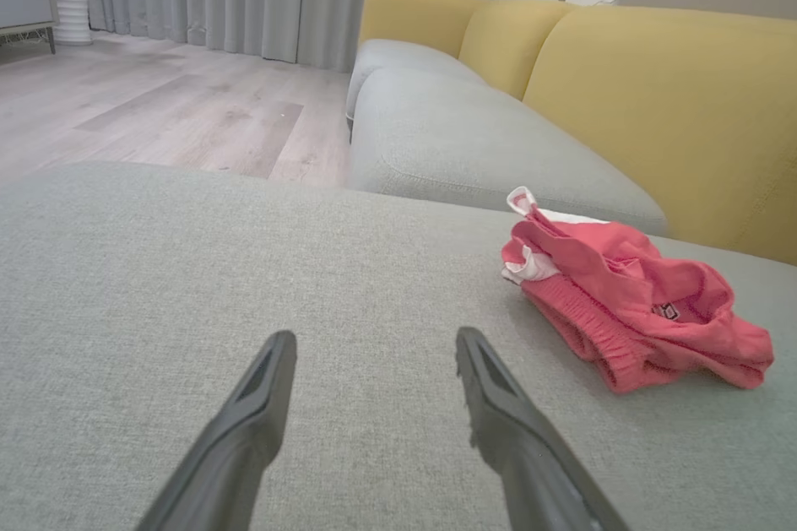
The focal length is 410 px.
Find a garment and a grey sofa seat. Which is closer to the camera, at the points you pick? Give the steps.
Garment: pixel (634, 306), depth: about 22.7 cm
Grey sofa seat: pixel (451, 143), depth: about 75.0 cm
Depths: 22.7 < 75.0
Closer to the camera: garment
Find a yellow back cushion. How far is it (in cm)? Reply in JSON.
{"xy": [747, 111], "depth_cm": 66.6}
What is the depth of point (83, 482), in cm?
16.9
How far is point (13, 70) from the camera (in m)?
1.964
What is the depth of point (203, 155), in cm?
146.0
